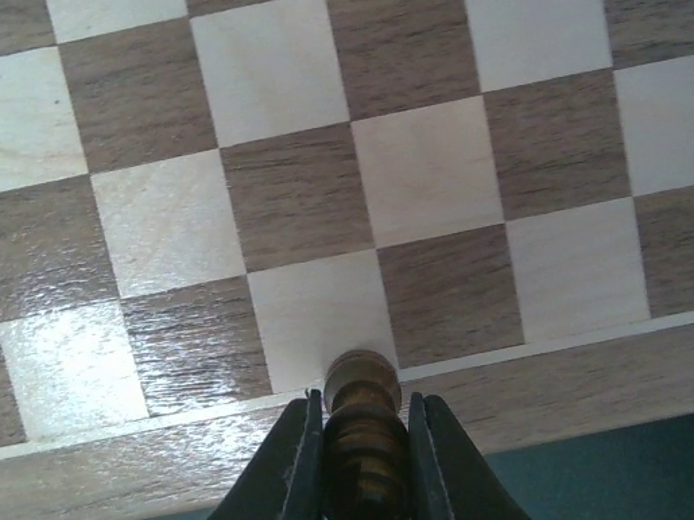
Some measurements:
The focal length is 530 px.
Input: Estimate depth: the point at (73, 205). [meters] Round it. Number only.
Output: 0.12
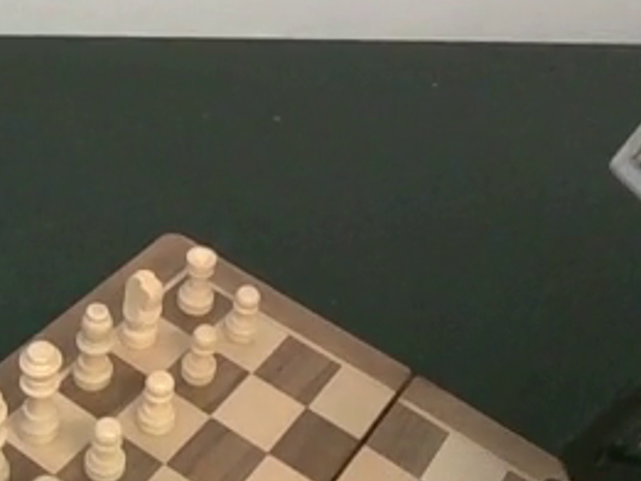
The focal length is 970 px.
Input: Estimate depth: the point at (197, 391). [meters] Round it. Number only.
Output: 0.42
